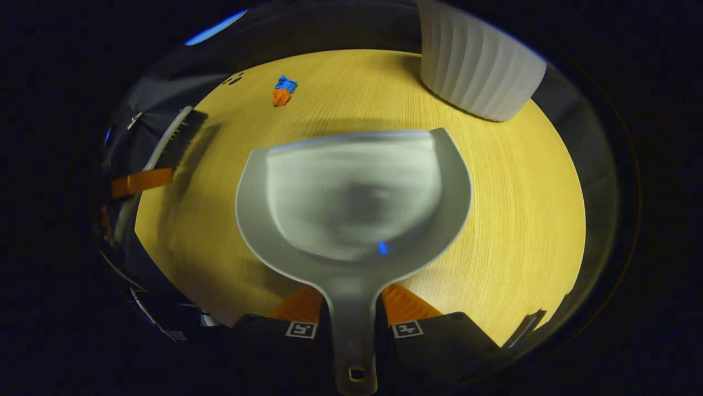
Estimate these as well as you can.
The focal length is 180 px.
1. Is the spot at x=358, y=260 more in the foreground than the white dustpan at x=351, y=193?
yes
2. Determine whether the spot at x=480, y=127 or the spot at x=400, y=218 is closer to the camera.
the spot at x=400, y=218
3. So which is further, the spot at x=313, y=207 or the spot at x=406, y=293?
the spot at x=313, y=207
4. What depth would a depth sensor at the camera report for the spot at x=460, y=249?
5.4 inches
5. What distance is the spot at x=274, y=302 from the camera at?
5.3 inches
